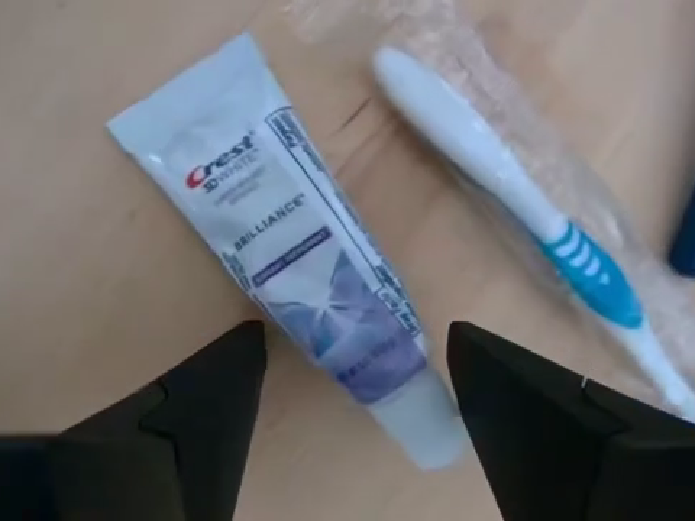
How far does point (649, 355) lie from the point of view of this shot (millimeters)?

129 millimeters

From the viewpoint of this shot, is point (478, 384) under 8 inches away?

yes

